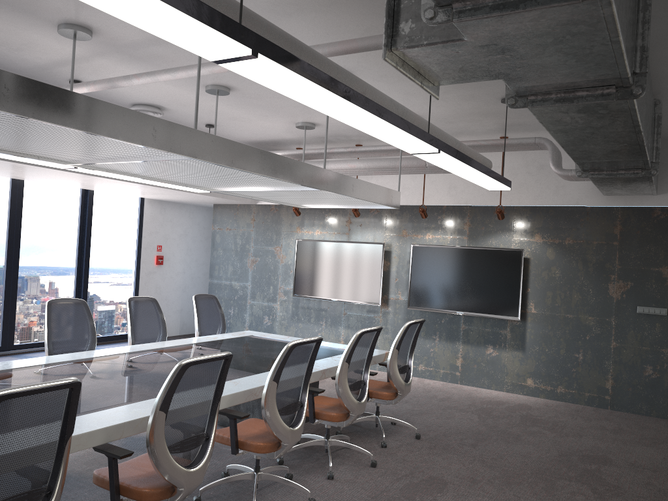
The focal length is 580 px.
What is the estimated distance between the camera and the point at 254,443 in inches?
148

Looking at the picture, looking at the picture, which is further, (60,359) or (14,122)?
(60,359)

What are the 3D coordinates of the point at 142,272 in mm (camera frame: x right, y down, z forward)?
(-3442, 393, 10399)

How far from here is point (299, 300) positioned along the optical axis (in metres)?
9.62

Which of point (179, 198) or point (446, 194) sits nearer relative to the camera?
point (446, 194)

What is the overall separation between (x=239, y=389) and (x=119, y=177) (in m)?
3.48

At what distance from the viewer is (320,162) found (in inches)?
291

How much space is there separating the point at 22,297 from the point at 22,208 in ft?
4.32

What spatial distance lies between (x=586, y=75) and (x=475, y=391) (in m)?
5.70

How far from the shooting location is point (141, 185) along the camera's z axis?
26.6 feet

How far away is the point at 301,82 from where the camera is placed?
2500mm

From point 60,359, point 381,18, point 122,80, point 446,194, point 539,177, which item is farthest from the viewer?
point 446,194

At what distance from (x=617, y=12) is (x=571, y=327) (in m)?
5.95

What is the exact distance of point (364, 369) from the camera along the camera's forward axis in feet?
16.1

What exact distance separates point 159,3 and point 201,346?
434 centimetres

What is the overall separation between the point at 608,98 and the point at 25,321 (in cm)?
847

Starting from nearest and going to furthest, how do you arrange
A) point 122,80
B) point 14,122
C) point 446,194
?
point 14,122 < point 122,80 < point 446,194

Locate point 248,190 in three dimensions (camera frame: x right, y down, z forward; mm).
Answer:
(-833, -586, 5619)

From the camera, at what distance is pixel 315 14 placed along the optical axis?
156 inches

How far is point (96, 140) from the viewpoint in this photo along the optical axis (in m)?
3.45

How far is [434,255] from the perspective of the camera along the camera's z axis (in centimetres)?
831

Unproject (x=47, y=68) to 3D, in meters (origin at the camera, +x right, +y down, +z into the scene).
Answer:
(-2.75, -1.75, 5.57)

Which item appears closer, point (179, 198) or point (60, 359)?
point (60, 359)
